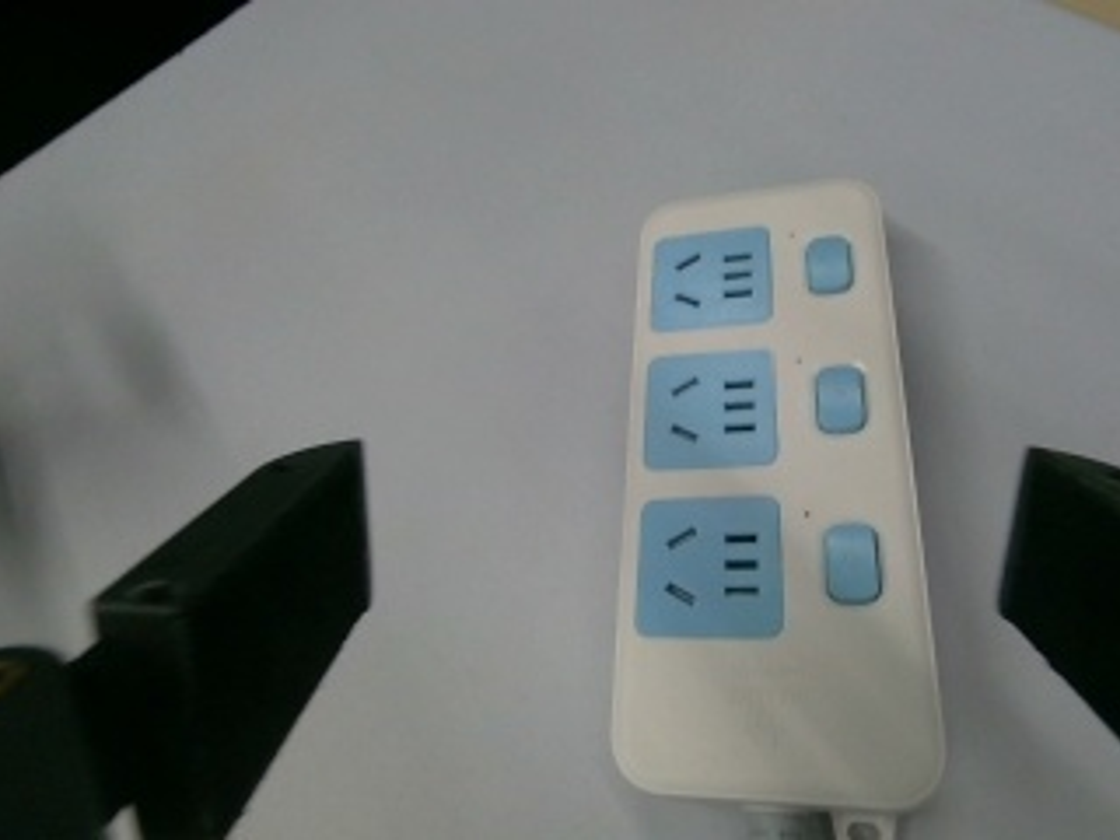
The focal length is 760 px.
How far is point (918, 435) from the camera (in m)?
0.211
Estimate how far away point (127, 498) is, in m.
0.282
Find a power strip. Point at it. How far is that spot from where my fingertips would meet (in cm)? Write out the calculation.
Where the fingertips would meet: pixel (667, 464), depth ≈ 11.2 cm
Power strip: pixel (775, 680), depth ≈ 16.5 cm
Ahead = object depth − fingertip depth = 16.5 − 11.2 = 5.3 cm
Right of the fingertips ≈ 2.8 cm
Down from the fingertips ≈ 5.0 cm
Total distance = √(ahead² + right² + down²) = √(5.3² + 2.8² + 5.0²) = 7.8 cm
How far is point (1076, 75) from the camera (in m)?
0.249
